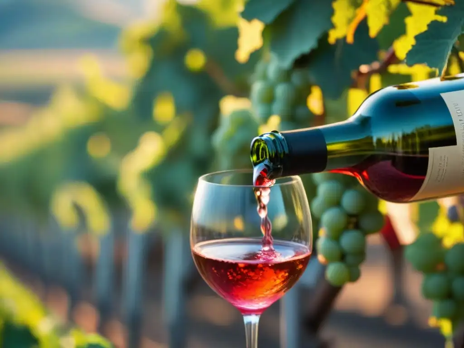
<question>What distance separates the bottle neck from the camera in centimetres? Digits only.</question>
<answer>64.4</answer>
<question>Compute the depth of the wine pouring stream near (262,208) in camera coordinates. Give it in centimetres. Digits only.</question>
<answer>69.5</answer>
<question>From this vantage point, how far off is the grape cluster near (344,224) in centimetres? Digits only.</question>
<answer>73.7</answer>
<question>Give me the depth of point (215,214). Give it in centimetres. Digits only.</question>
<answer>69.6</answer>
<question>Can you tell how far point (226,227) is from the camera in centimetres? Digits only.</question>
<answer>70.3</answer>
